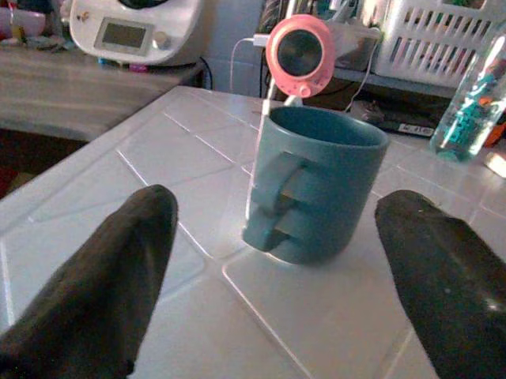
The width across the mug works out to 3.0 inches.
